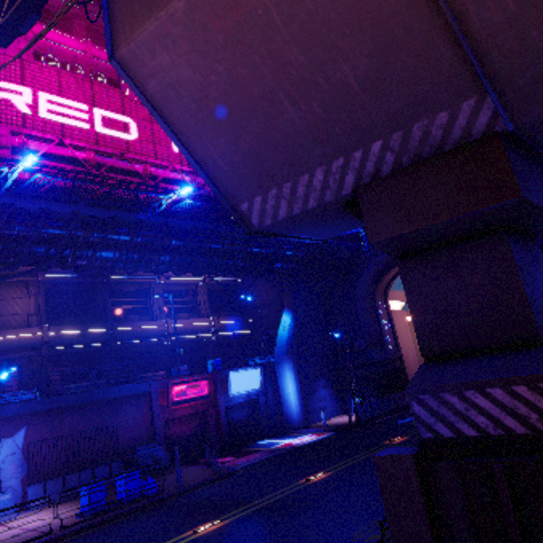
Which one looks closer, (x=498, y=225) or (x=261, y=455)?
(x=498, y=225)

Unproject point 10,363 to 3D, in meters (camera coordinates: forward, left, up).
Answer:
(31.42, 16.21, -5.57)

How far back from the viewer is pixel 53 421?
26063 millimetres

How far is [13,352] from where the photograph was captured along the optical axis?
30.7m

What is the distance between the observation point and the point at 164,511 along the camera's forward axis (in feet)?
68.3

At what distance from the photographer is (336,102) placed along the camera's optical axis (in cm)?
907

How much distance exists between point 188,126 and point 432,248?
17.7 ft

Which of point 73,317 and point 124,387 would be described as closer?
point 124,387

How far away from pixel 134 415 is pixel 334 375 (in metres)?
18.3

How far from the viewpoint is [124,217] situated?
23746mm

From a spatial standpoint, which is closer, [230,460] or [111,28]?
[111,28]

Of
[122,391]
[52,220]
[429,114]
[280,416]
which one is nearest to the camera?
[429,114]

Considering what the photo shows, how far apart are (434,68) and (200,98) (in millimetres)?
4394

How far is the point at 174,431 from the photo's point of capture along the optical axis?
3252 centimetres

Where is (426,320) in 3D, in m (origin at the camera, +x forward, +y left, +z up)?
(9.79, -2.75, -0.81)

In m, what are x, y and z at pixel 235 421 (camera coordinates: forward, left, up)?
(36.75, 2.67, -10.00)

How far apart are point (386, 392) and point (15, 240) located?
2875cm

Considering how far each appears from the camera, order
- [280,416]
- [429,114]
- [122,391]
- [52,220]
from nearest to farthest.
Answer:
[429,114] < [52,220] < [122,391] < [280,416]

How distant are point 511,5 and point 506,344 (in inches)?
207

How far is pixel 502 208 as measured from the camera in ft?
28.4

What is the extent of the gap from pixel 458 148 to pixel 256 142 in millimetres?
3755

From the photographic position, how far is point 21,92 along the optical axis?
3291cm

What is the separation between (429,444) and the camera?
9346 mm
